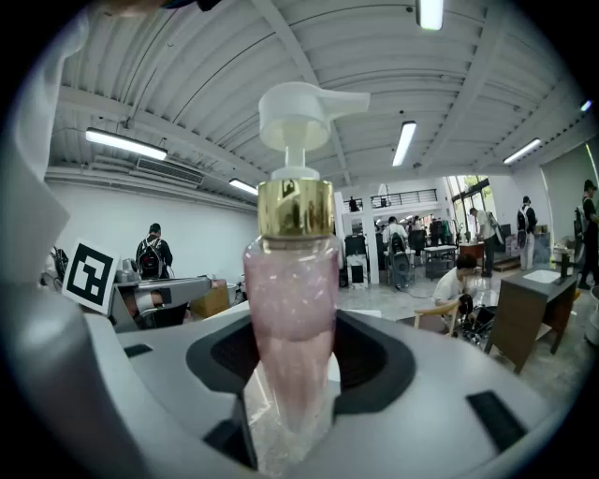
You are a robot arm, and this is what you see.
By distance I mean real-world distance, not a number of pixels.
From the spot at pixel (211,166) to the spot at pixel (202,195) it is 0.74 m.
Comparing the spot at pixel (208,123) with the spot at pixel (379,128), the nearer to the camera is the spot at pixel (208,123).
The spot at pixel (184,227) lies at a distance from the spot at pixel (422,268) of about 6.03 m.
